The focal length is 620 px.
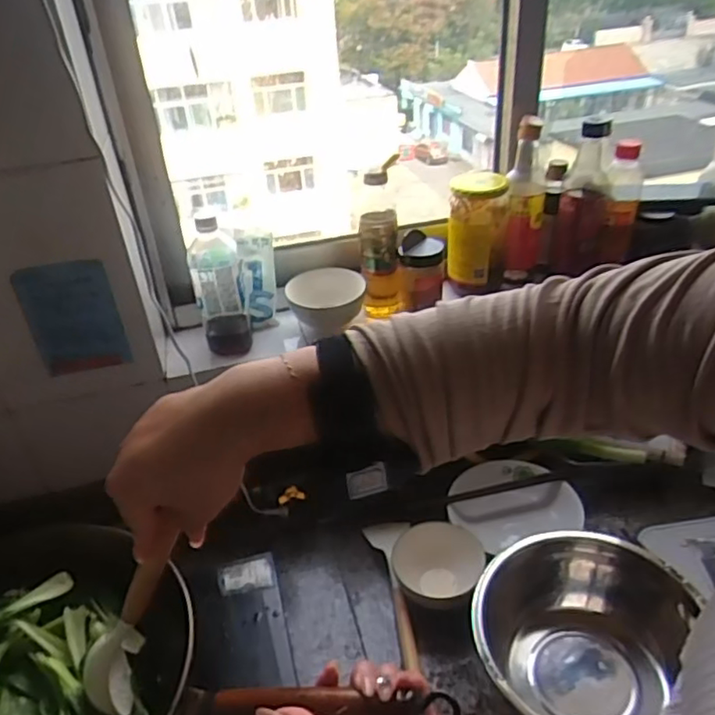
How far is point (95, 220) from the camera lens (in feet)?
2.322

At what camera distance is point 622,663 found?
71.3cm

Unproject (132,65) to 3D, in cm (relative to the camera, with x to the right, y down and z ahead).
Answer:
(-29.2, -37.9, 80.1)

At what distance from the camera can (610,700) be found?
0.683m

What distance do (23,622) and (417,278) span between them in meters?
0.612

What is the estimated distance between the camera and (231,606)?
27.38 inches

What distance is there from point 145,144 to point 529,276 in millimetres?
612

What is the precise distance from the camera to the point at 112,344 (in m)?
0.790

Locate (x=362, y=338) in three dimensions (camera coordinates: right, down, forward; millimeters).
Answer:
(3, -12, 375)

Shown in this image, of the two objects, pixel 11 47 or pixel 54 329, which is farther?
pixel 54 329

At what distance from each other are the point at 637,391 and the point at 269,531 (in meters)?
0.648

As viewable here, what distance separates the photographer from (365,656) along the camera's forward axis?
2.458 feet

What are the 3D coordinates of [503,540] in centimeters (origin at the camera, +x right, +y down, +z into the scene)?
(21.4, 27.0, 91.1)

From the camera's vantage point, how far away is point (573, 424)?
1.274 ft

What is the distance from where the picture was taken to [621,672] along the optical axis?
703 mm

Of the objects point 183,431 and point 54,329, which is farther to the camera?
point 54,329

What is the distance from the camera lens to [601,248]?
92.3 centimetres

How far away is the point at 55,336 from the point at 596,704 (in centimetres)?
76.4

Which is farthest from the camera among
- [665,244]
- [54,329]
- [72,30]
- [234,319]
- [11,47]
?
[665,244]

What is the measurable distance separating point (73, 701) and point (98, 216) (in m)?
0.491

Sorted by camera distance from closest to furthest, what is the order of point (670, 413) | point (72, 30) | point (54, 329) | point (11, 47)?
point (670, 413) < point (11, 47) < point (72, 30) < point (54, 329)

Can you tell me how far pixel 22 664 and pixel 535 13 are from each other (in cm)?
104.8

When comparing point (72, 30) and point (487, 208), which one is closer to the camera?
point (72, 30)
